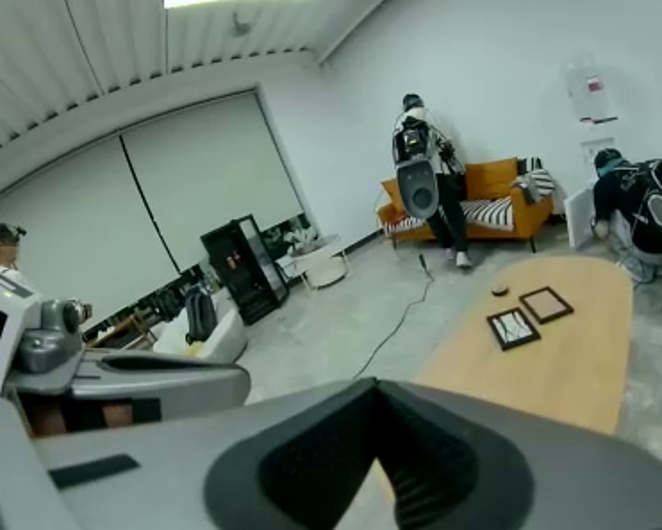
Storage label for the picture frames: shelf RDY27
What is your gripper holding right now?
Nothing
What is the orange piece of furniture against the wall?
It is a sofa with striped fabric on it.
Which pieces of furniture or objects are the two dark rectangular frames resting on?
The wooden table
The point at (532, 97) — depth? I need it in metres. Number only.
1.46
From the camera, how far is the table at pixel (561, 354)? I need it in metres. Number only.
0.47
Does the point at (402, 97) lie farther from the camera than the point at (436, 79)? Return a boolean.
true
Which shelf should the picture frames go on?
The picture frames should go on shelf RDY27.
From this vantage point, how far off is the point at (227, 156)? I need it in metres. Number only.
2.98
